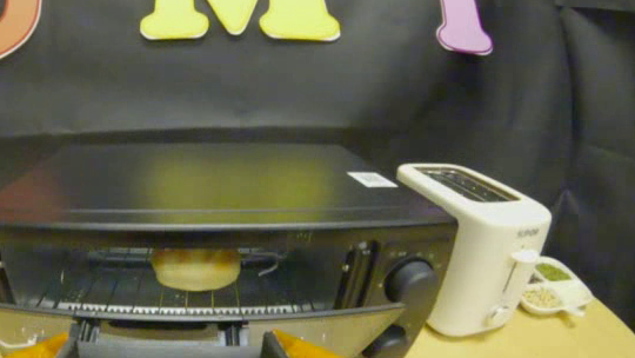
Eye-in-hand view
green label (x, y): not in the image
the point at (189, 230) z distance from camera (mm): 194
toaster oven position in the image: (201, 233)
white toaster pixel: (481, 246)
